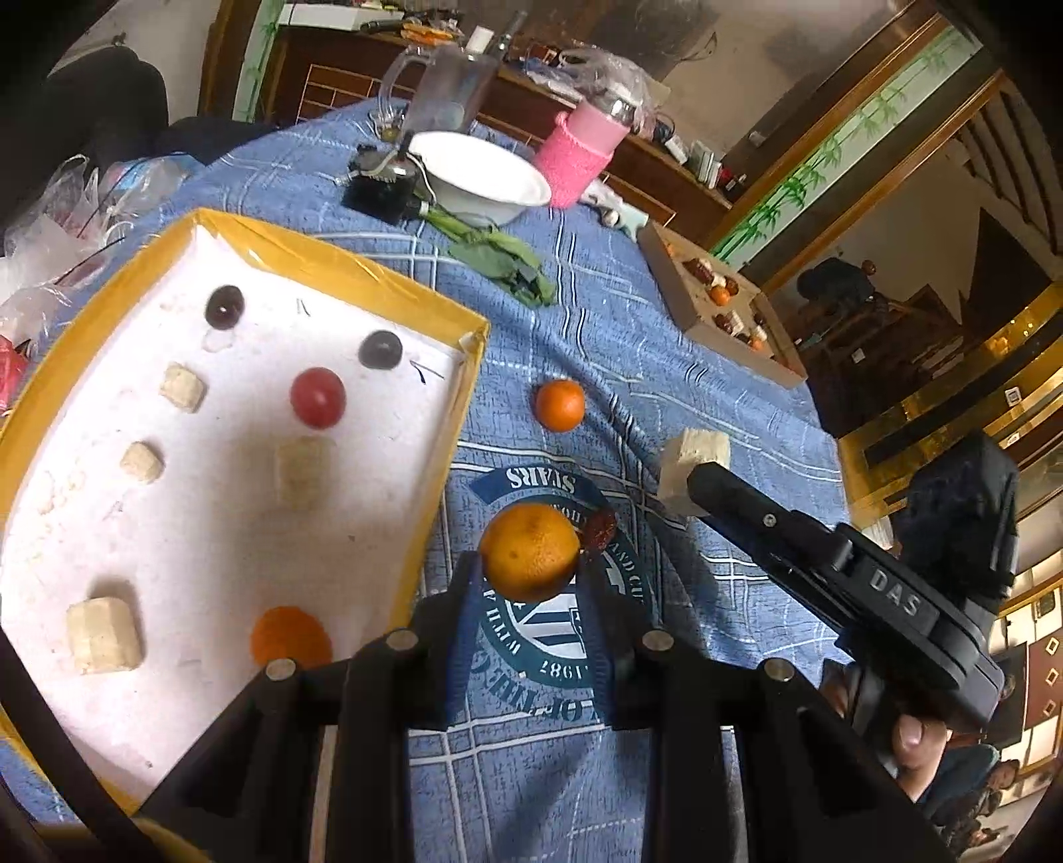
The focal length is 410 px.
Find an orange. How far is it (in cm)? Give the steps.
Pixel: (529, 546)
Edges: (494, 587), (565, 516)
Span in the image = √((565 - 494)² + (587 - 516)²) = 100 px
True span ≈ 3.1 cm
Distance = focal length · true span / span in the image = 410 · 3.1 / 100 = 12.7 cm
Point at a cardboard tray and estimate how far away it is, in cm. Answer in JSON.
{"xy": [688, 301], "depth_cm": 42.8}
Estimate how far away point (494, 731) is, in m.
0.17
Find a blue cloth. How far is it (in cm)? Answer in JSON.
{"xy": [529, 780], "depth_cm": 16.4}
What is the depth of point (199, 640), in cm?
12.4
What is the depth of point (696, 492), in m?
0.16
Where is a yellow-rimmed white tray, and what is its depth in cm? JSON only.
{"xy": [200, 549], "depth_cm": 14.2}
